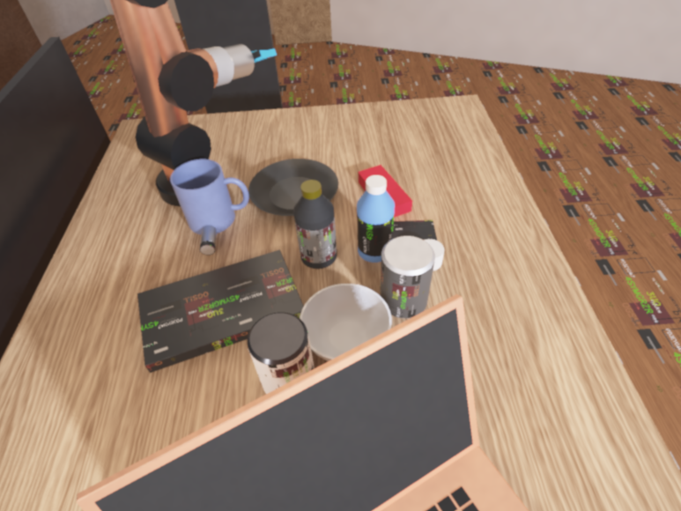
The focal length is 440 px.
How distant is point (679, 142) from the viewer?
2110mm

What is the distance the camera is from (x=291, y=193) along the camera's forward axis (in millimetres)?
879

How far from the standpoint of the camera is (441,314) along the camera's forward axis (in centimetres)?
42.7

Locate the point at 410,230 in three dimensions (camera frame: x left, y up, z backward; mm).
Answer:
(-127, 45, -800)

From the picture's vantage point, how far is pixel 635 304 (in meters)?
1.50

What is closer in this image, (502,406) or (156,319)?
(502,406)

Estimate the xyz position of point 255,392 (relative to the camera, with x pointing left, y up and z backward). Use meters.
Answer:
(0.115, -0.187, -0.603)

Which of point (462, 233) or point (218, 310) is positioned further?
point (462, 233)

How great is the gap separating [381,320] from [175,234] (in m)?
0.42

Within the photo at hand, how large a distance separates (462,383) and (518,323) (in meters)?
0.23

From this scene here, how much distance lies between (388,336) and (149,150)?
0.62m

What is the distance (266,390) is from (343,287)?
185 millimetres

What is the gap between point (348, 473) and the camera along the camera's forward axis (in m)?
0.44

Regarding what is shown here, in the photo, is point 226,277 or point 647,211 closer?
point 226,277

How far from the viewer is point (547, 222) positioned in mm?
1787

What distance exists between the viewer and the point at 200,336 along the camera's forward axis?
0.64m

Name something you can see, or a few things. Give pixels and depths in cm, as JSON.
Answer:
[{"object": "mug", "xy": [207, 198], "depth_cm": 75.7}, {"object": "card", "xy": [415, 229], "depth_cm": 80.1}, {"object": "bowl", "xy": [344, 319], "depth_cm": 67.2}, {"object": "plate", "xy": [285, 182], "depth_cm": 90.2}]

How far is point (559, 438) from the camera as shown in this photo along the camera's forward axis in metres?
0.55
